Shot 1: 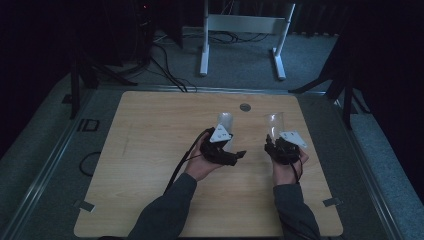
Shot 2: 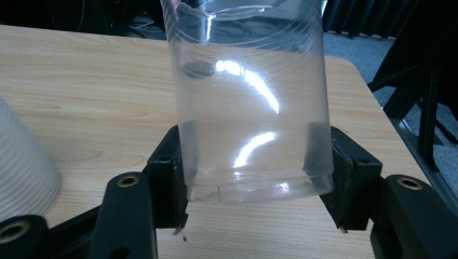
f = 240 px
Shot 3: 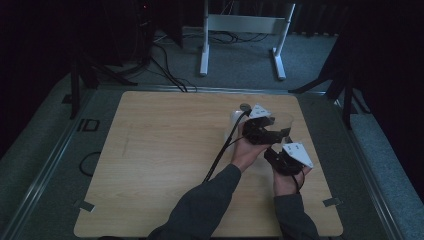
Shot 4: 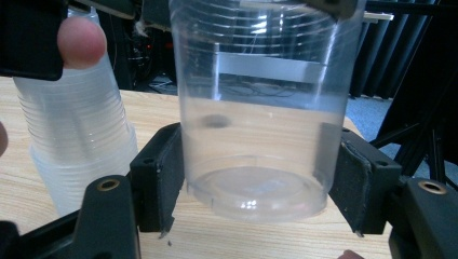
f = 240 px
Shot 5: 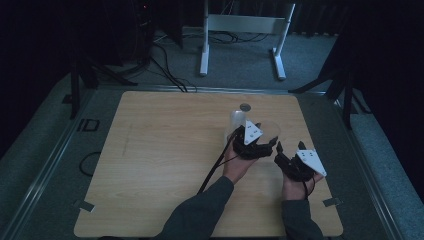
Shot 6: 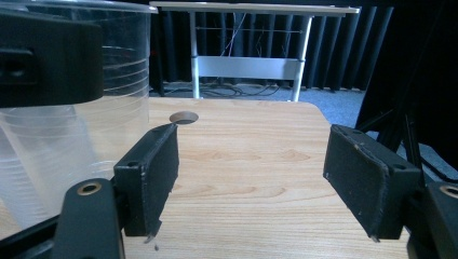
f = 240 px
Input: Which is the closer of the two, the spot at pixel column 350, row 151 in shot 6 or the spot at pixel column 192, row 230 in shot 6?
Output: spot at pixel column 350, row 151 in shot 6
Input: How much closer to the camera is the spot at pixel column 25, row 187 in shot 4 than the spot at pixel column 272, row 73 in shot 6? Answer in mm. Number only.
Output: 1457
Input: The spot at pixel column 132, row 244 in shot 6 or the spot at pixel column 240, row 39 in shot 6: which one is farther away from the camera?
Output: spot at pixel column 240, row 39 in shot 6
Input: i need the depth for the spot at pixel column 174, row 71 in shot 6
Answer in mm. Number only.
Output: 2217
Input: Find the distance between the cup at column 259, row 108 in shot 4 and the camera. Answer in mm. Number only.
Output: 75
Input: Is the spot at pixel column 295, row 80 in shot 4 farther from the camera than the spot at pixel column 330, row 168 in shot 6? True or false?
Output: False.
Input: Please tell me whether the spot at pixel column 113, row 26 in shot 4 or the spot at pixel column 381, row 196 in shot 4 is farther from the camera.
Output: spot at pixel column 113, row 26 in shot 4
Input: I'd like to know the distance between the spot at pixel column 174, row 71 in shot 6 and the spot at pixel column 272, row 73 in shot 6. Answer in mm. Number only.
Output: 986
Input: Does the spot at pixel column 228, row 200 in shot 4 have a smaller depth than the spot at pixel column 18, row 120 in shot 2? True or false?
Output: True.
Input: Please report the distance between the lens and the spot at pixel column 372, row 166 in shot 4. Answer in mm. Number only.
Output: 72
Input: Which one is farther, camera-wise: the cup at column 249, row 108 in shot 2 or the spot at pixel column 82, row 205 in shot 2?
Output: spot at pixel column 82, row 205 in shot 2
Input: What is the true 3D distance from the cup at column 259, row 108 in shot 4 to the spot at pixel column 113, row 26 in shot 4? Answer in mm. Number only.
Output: 1563
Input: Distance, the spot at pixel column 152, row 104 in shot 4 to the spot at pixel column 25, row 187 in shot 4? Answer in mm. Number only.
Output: 233
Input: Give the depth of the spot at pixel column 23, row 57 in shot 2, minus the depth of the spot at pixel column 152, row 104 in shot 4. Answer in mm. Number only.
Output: -107
